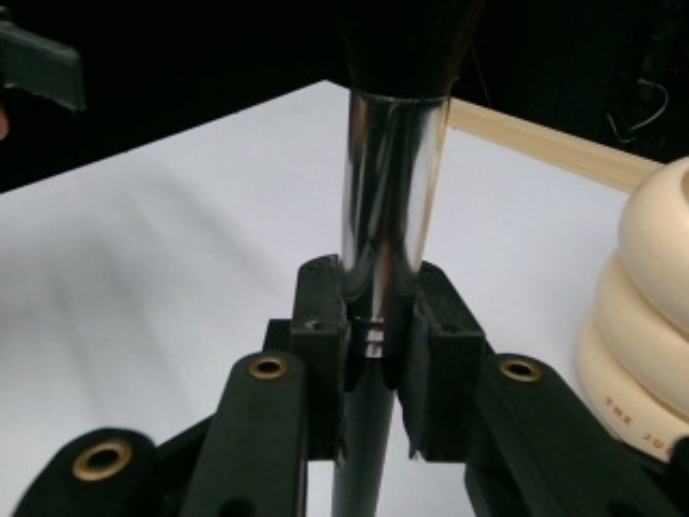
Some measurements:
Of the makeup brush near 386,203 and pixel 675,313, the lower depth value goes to the makeup brush near 386,203.
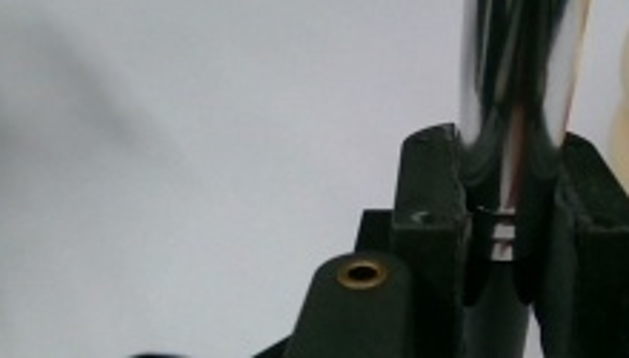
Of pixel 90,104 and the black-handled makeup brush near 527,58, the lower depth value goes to the black-handled makeup brush near 527,58.
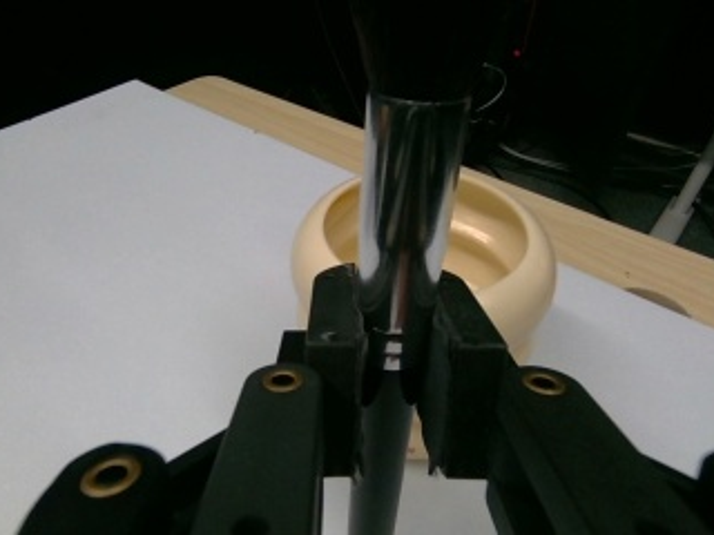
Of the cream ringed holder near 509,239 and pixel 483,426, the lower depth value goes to pixel 483,426.
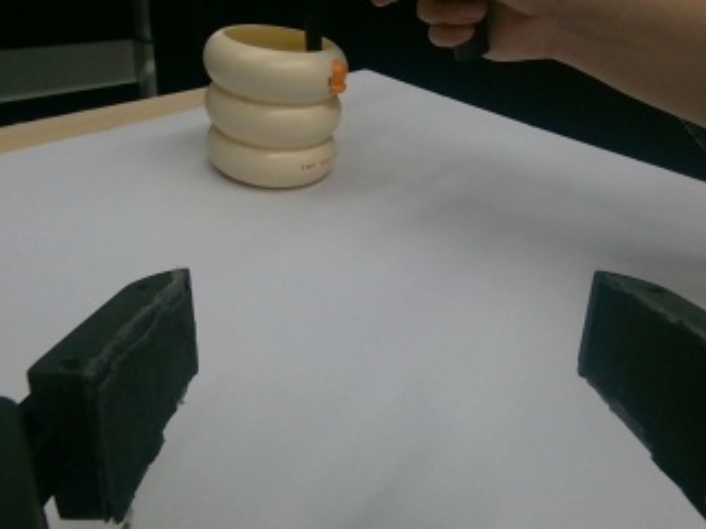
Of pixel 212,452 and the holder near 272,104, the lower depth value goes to pixel 212,452.
